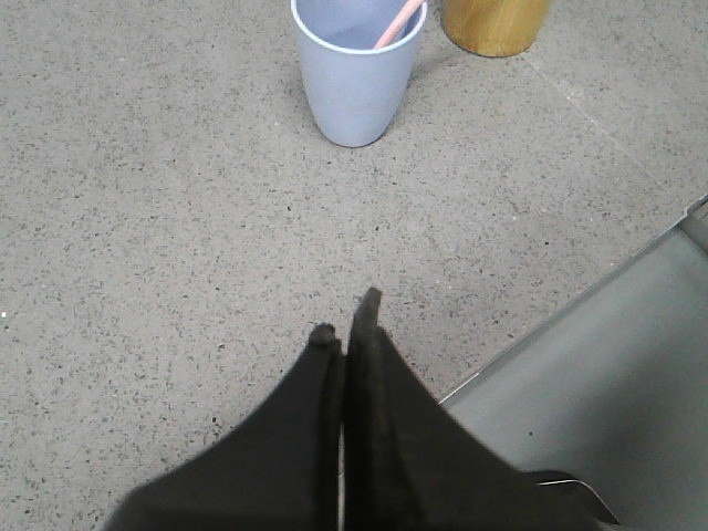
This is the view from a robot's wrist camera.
In this image, which is closer: the spot at (256, 439) or the spot at (55, 63)?
Answer:
spot at (256, 439)
Would you say the spot at (550, 127) lies more than 20 cm from where the camera is?
Answer:
yep
How far does the spot at (167, 94) lie from the point of view of this shot (centimeters)?
Answer:
41.3
Which is nearer in depth, the spot at (371, 144) or the spot at (335, 410)?
Answer:
spot at (335, 410)
